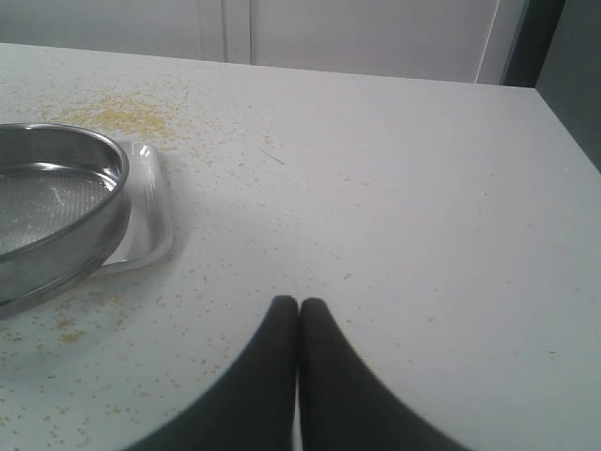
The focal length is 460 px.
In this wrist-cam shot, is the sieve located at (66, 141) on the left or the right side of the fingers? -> left
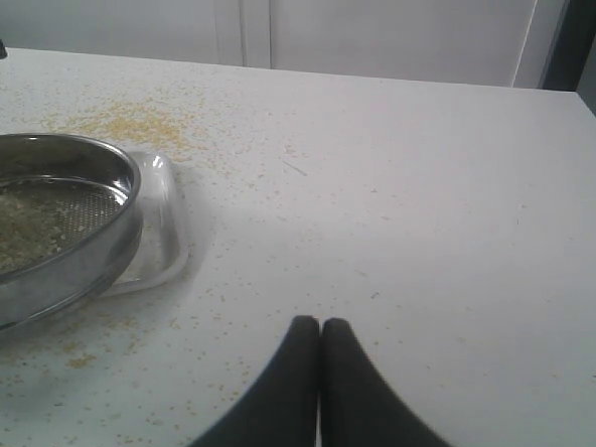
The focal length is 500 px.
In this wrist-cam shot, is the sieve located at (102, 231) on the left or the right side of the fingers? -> left
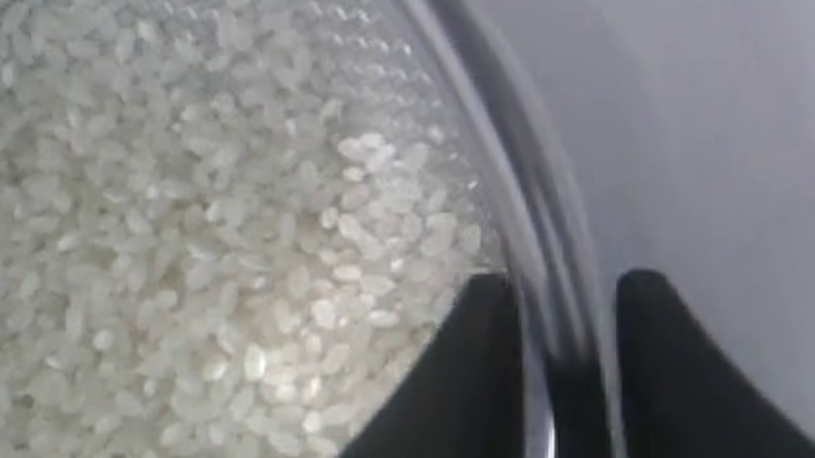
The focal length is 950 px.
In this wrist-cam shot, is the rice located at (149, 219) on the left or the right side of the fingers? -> left
